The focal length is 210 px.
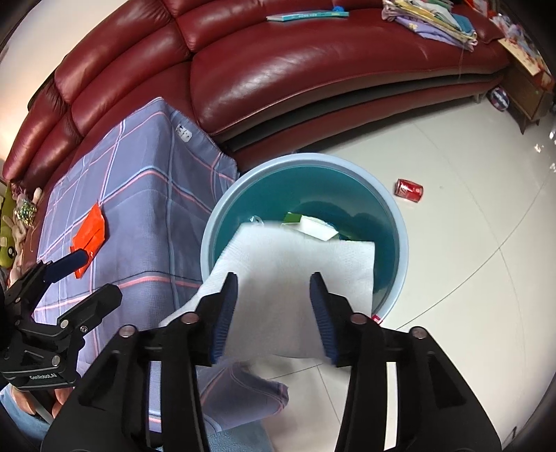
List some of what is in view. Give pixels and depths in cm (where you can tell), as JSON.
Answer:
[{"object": "crushed red can", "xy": [408, 191], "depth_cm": 57.8}, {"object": "blue trash bin", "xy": [302, 158], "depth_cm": 25.4}, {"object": "white paper towel", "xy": [278, 250]}]

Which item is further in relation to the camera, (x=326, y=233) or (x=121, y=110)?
(x=121, y=110)

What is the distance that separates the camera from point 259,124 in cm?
50.7

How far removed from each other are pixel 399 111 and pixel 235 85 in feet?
1.89

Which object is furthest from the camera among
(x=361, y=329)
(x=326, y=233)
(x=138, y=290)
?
(x=326, y=233)

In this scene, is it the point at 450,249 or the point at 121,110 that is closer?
the point at 450,249

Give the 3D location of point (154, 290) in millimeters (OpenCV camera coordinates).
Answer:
(-118, 65, 187)

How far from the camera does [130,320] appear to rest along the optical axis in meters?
0.18

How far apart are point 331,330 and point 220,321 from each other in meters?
0.04

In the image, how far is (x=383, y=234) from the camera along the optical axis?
22.7 cm

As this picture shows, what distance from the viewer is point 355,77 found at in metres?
0.42

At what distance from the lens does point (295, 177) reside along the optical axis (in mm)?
276

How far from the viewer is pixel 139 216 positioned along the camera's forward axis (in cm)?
22.6

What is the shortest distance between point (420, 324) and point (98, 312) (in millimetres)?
687

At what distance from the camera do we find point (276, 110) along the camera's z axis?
0.47 m

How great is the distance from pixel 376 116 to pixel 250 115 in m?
0.44

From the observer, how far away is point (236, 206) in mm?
272

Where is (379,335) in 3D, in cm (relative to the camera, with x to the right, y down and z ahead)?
(4.0, 4.0, 6.4)
